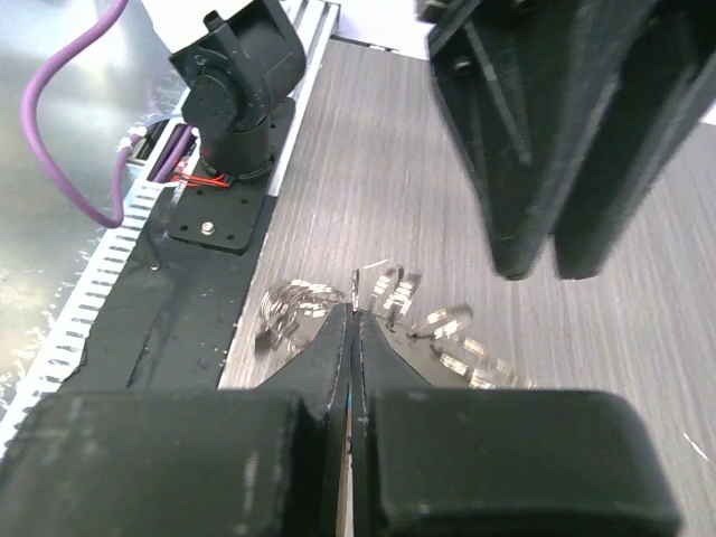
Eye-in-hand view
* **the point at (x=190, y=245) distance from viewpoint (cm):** 36.8
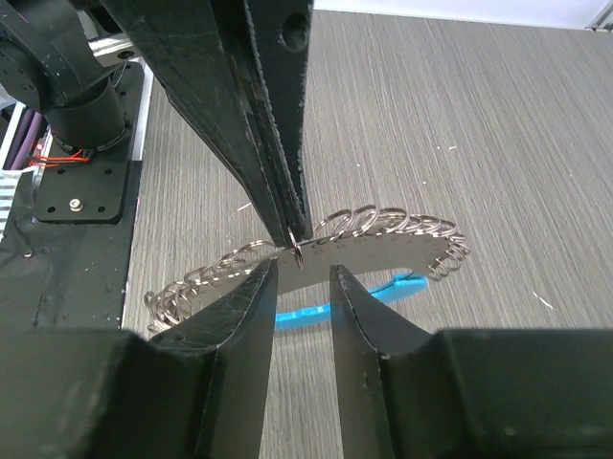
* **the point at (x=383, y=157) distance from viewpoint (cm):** 40.4
